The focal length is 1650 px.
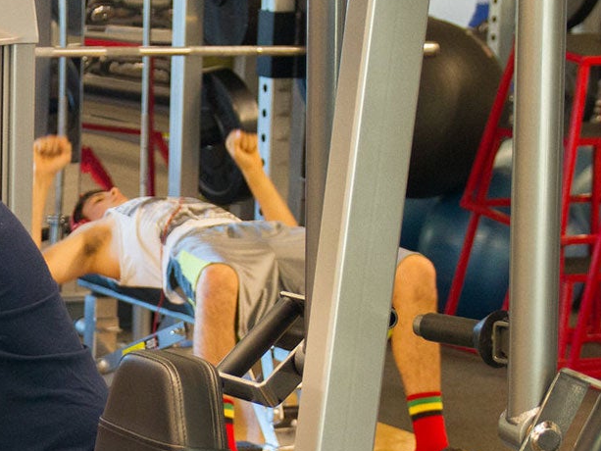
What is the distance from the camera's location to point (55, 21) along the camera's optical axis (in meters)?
4.65

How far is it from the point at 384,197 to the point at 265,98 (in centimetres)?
319

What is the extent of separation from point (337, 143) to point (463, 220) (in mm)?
4420

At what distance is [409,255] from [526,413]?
2736 mm

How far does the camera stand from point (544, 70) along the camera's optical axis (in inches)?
44.4

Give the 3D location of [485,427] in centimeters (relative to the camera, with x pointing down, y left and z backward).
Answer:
(54, -49, -451)

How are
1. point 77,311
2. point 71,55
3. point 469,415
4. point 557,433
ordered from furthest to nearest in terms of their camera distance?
point 77,311, point 469,415, point 71,55, point 557,433

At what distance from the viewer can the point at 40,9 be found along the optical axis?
388 centimetres

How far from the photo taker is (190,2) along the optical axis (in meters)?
4.23

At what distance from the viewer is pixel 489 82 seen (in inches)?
210

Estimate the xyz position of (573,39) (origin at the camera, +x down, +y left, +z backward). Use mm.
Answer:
(-586, -850, -5377)

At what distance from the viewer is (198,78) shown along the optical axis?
4202 mm

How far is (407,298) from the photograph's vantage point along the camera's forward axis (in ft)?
12.5

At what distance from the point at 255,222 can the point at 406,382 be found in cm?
53

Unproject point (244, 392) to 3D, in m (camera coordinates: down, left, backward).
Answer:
(0.15, 0.05, -1.46)

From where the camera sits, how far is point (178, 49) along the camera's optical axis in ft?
12.2

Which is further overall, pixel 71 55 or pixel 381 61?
pixel 71 55

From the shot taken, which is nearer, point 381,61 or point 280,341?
point 381,61

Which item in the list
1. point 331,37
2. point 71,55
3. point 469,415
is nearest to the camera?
point 331,37

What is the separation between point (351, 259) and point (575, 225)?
4441 millimetres

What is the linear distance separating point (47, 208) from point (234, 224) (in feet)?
3.84

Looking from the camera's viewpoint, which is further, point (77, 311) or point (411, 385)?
point (77, 311)

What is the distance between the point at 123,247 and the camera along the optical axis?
13.2ft
